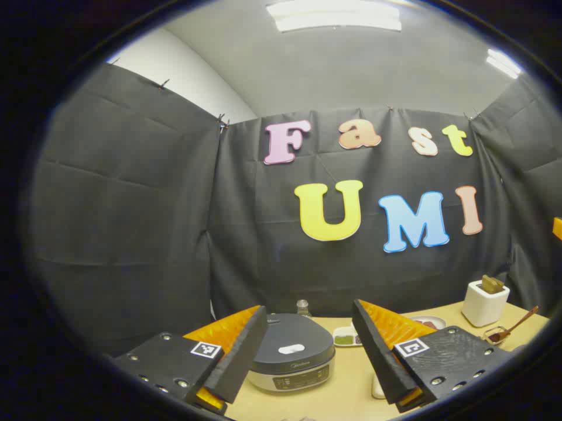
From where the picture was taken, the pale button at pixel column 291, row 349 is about 30.3 cm away.
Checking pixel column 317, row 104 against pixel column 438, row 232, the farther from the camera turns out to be pixel column 317, row 104.
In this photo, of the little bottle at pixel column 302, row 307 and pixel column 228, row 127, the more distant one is pixel column 228, row 127.
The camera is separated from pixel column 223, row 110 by 238.2 cm.
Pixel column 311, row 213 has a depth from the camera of 95.4 cm.
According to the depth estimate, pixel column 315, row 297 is 82.9 cm from the camera.
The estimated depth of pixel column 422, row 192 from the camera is 75.7 cm.
